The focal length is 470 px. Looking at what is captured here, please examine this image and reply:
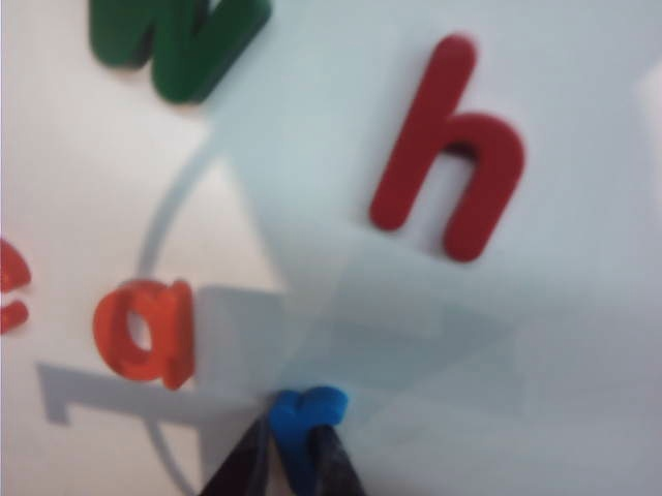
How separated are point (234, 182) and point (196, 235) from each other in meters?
0.015

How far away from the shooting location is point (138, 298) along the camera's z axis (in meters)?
0.100

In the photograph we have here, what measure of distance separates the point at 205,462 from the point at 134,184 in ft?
0.224

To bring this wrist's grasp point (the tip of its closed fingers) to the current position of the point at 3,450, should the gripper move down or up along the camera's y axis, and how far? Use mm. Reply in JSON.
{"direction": "down", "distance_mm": 20}

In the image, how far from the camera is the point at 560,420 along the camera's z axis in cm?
9.1

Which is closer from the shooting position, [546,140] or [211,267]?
[546,140]

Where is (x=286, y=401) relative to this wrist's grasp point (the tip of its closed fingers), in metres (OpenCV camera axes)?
(-0.002, -0.005, 0.003)

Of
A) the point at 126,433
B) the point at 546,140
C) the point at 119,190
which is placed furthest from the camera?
the point at 126,433

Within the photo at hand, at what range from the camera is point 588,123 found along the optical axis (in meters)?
0.075

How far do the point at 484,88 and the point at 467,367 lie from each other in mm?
51

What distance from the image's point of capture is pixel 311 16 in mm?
79

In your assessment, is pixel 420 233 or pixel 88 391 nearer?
pixel 420 233

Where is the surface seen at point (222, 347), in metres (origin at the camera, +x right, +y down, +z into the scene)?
(-0.025, 0.022, 0.104)

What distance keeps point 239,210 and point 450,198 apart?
0.133 feet

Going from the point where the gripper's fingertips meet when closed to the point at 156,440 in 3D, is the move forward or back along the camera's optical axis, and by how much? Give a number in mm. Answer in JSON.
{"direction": "forward", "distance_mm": 20}

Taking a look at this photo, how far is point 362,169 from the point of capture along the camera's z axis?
85 mm

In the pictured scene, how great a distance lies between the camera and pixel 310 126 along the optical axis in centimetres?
8.5

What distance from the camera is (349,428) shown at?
4.02 inches

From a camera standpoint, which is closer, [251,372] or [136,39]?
[136,39]

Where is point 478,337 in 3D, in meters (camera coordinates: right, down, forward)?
(0.027, 0.017, 0.089)

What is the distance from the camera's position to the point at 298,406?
99 mm

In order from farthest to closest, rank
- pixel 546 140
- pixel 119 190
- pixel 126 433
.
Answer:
pixel 126 433 → pixel 119 190 → pixel 546 140

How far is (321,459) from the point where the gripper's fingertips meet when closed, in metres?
0.014

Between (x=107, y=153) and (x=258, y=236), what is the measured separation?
0.115 feet

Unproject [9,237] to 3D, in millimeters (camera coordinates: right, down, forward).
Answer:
(-75, -2, 108)

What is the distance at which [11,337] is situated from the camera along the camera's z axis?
0.384ft
